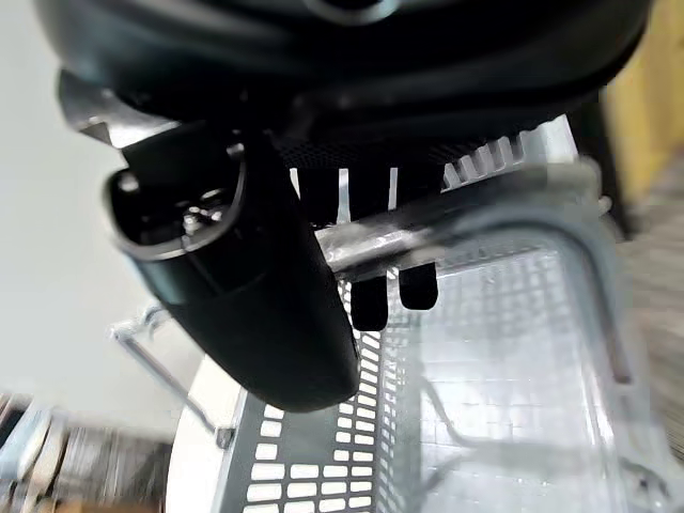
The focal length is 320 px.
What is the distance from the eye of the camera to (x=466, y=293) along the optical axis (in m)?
0.376

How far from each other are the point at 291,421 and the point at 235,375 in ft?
0.610

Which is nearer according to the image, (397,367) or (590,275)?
(590,275)

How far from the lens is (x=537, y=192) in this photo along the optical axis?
8.4 centimetres

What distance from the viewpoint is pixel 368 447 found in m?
0.308

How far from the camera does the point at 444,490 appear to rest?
297 millimetres

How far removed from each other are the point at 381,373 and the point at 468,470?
11.7 centimetres

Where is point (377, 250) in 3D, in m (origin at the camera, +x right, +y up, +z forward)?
(0.011, 0.004, 0.098)

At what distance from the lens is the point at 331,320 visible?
0.222ft

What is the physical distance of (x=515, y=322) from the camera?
330mm

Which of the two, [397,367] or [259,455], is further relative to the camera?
[397,367]

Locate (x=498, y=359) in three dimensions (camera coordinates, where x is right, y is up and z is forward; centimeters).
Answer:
(15.4, -9.3, 31.5)

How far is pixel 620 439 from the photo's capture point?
4.91 inches

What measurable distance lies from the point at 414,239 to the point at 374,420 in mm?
279

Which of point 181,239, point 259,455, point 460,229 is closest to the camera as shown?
point 181,239

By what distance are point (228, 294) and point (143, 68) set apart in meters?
0.035

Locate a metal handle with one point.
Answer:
[428, 229]

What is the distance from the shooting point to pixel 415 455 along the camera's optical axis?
31.1 centimetres
